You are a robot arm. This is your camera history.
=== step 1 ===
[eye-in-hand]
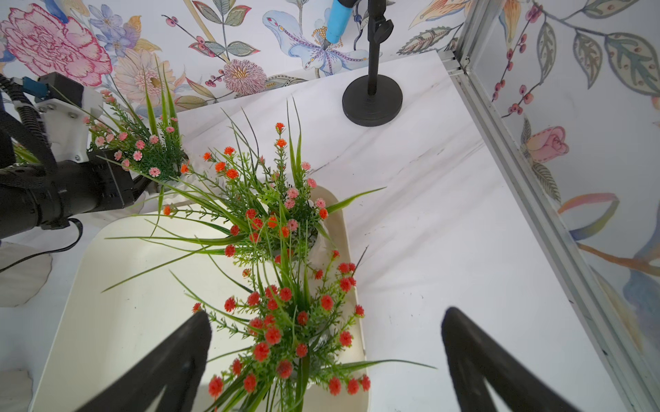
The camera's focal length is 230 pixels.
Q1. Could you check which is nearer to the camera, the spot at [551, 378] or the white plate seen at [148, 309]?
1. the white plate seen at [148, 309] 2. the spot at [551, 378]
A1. 2.

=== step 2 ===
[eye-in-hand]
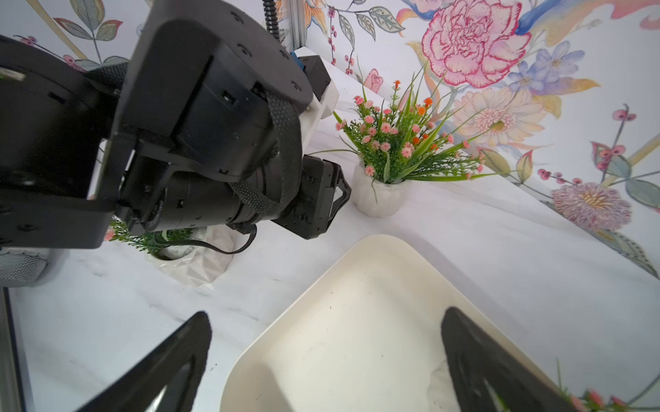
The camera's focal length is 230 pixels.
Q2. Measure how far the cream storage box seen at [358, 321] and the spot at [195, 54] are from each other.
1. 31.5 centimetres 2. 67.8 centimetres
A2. 1.

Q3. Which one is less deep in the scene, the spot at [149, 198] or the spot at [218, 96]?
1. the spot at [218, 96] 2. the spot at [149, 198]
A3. 1.

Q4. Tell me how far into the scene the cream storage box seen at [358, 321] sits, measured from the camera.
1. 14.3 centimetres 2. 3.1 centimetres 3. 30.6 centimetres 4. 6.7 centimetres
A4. 3.

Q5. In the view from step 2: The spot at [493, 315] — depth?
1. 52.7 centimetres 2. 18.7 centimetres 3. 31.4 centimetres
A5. 3.

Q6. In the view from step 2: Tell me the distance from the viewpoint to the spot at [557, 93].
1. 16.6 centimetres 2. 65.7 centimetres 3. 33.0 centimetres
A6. 3.

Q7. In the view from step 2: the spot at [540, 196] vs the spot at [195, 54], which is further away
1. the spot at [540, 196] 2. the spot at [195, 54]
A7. 1.

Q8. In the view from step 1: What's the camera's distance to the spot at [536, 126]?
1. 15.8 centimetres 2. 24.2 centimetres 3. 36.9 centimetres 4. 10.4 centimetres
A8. 3.

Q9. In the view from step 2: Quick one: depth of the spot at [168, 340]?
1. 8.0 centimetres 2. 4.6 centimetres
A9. 1.

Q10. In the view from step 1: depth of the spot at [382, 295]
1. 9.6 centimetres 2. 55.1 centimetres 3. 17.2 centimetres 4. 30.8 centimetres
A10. 4.

